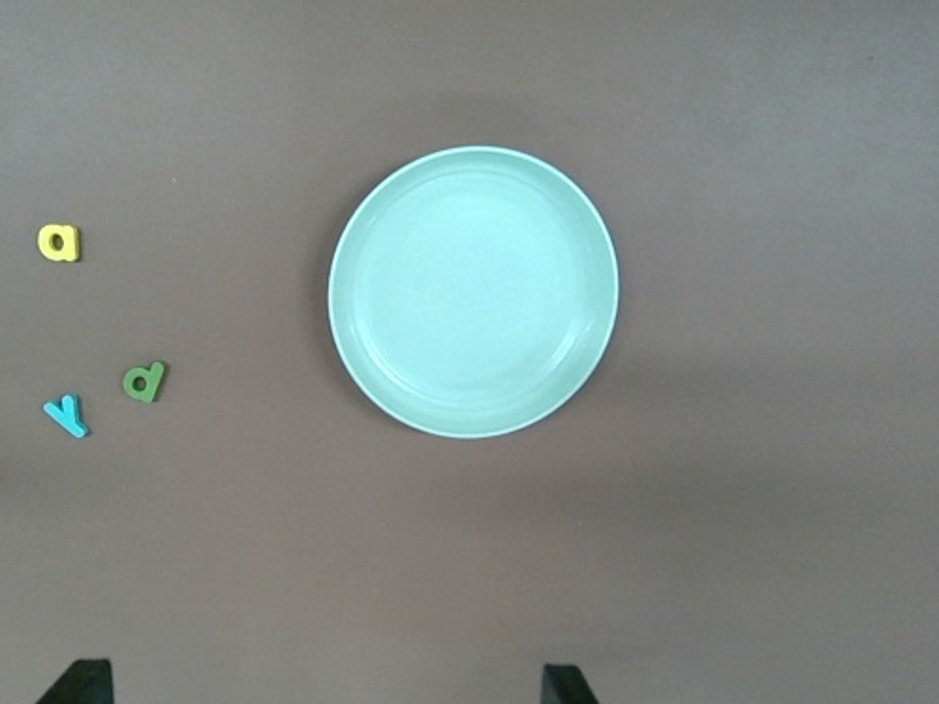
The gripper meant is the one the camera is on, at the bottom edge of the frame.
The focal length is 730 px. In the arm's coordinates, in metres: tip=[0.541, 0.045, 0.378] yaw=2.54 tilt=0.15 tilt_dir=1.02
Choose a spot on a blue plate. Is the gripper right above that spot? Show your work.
Blue plate: at (476, 280)
Spot straight below the gripper: (357, 368)
Error right in the picture ≈ 0.084 m
Error up in the picture ≈ 0.058 m
Picture right, in the arm's axes = (cos(yaw), sin(yaw)) = (cos(2.54), sin(2.54)) = (-0.824, 0.566)
Picture up, in the arm's axes = (-sin(yaw), cos(yaw)) = (-0.566, -0.824)
Move = error right × picture right + error up × picture up = 0.084 × (-0.824, 0.566) + 0.058 × (-0.566, -0.824) = (-0.102, 0.000) m
Goal = tip + move = (0.541, 0.045) + (-0.102, 0.000) = (0.439, 0.045) m
Length of the move = √((-0.102)² + 0.000²) = 0.102 m
Lined up (within 0.02 m)? 0.102 ≥ 0.02, so no
